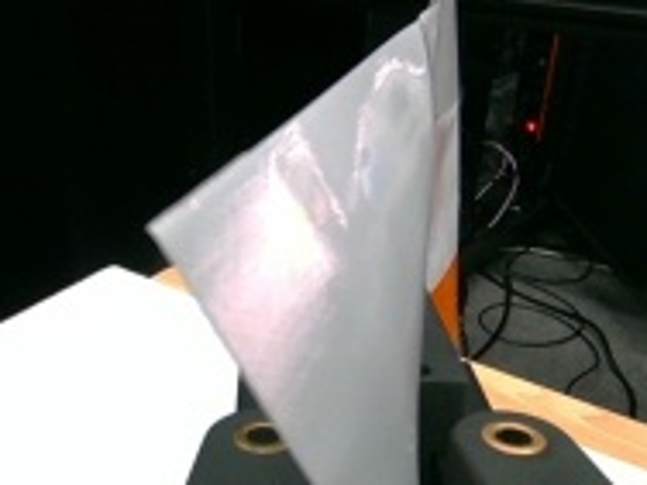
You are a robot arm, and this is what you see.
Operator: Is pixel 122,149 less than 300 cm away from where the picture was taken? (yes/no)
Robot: Yes.
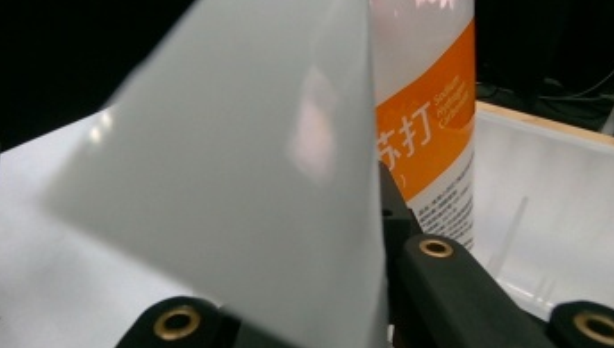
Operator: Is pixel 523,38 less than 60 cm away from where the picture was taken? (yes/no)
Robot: No.
